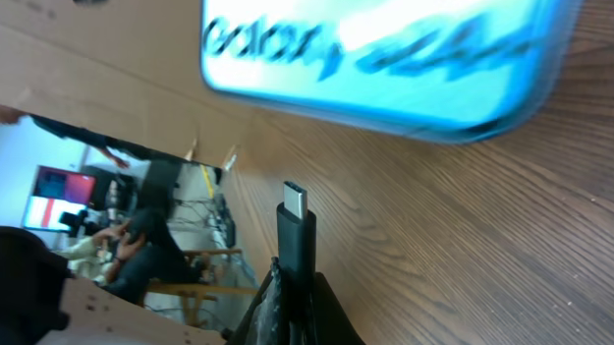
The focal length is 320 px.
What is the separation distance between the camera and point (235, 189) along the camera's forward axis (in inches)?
32.57

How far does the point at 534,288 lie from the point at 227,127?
28.38 inches

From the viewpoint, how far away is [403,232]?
0.401 m

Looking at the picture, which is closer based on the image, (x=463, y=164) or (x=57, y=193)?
(x=463, y=164)

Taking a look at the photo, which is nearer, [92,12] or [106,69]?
[92,12]

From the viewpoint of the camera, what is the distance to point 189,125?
781 millimetres

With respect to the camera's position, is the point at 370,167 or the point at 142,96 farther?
the point at 142,96

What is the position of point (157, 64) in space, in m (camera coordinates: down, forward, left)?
(-0.233, 0.680, 0.321)

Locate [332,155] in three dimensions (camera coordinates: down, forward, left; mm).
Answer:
(-29, 548, -44)

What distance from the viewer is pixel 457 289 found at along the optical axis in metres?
0.333

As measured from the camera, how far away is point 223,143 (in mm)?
853

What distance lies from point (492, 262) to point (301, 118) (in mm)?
445

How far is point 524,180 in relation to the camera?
30.7 centimetres

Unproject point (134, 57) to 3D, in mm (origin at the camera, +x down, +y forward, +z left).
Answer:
(-239, 654, 359)

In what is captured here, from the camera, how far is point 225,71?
7.4 centimetres

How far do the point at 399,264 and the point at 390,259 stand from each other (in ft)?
0.048

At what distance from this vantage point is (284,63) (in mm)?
63

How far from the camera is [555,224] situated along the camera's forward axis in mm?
280

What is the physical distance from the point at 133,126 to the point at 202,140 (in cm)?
16.3

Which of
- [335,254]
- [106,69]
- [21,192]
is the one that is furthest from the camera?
[21,192]

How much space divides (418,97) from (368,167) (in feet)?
1.414

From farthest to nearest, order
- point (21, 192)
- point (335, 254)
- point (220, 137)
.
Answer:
point (21, 192) → point (220, 137) → point (335, 254)

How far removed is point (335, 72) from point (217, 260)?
2540mm
